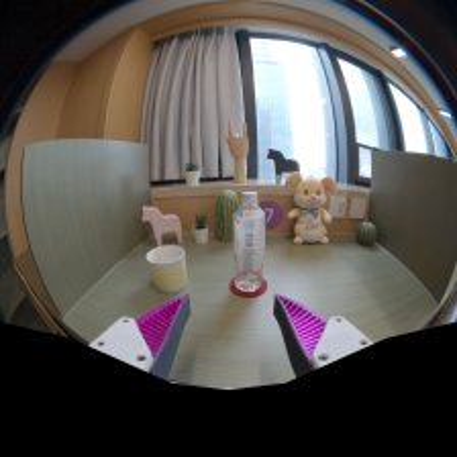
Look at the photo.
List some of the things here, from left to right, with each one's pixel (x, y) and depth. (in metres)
1. pink horse figurine: [160, 223], 0.608 m
2. white yellow cup: [168, 262], 0.439 m
3. small potted plant: [192, 170], 0.687 m
4. small potted plant: [200, 233], 0.640 m
5. green cactus: [227, 202], 0.612 m
6. wooden hand model: [237, 145], 0.704 m
7. clear plastic bottle: [249, 219], 0.323 m
8. purple round sign: [272, 211], 0.691 m
9. black horse figurine: [282, 166], 0.686 m
10. mouse plush toy: [311, 217], 0.591 m
11. round green cactus: [366, 235], 0.538 m

